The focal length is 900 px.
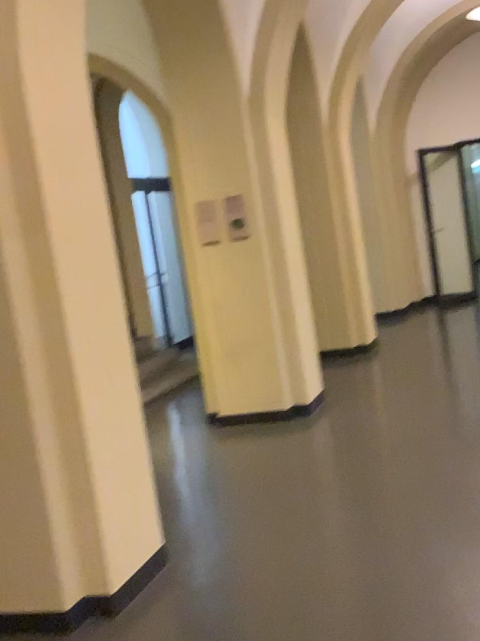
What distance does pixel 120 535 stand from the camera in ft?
12.3

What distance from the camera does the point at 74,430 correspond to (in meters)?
3.56

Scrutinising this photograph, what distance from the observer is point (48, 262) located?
349 cm

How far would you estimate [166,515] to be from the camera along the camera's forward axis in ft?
15.0

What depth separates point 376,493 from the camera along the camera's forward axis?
4537 millimetres

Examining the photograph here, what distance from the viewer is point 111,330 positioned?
12.1ft

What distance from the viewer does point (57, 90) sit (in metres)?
3.58

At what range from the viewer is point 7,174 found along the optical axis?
3.43m

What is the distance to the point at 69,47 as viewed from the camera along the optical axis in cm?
365
